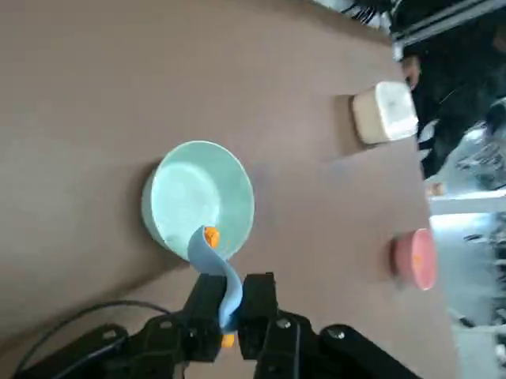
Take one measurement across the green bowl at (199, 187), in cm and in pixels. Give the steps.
Real size ≈ 11.7 cm
Edges: (173, 250), (230, 152)
Apparent size = √((230 − 173)² + (250 − 152)²) = 113 px
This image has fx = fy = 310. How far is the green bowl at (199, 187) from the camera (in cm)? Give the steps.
Depth = focal length × real size / apparent size = 310 × 11.7 / 113 = 32.1 cm
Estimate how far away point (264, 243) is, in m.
0.409
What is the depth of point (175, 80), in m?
0.342
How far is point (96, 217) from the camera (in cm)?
26.6
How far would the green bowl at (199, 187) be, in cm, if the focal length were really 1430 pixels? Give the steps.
Depth = focal length × real size / apparent size = 1430 × 11.7 / 113 = 148.1 cm
